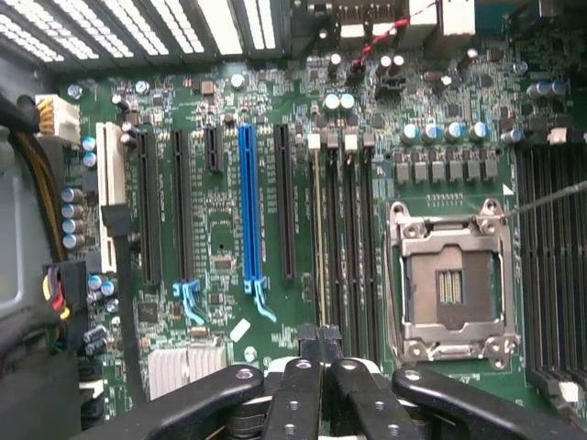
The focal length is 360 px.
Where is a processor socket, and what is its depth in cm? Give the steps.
Pixel: (449, 277)
Edge pixels: (449, 216), (454, 359)
Size in the image = sqrt((454 - 449)^2 + (359 - 216)^2) = 143 px
Physical size: about 8.4 cm
Distance = focal length * physical size / size in the image = 360 * 8.4 / 143 = 21.1 cm
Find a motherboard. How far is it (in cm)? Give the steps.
Pixel: (316, 190)
Edge pixels: (64, 229), (518, 220)
Size in the image = sqrt((518 - 64)^2 + (229 - 220)^2) = 454 px
Physical size: about 27.1 cm
Distance = focal length * physical size / size in the image = 360 * 27.1 / 454 = 21.5 cm
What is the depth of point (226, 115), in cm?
21.5
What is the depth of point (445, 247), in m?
0.213
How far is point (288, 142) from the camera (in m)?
0.210
